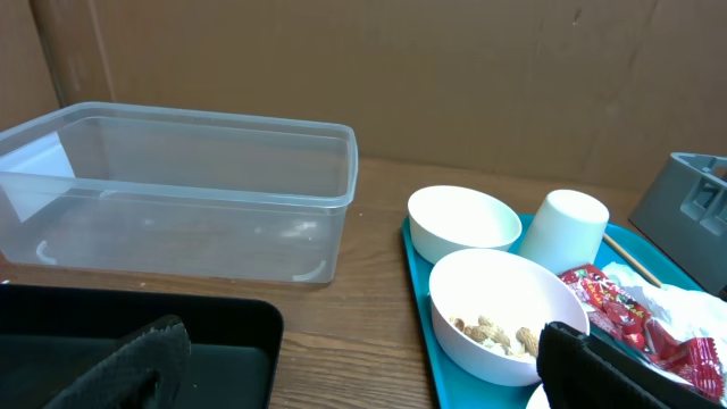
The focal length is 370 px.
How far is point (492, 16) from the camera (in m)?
0.506
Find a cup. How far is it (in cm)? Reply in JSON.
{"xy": [565, 227], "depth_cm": 34.7}
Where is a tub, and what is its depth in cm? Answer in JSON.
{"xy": [170, 188], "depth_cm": 28.1}
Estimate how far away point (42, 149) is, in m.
0.362
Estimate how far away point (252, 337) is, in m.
0.275
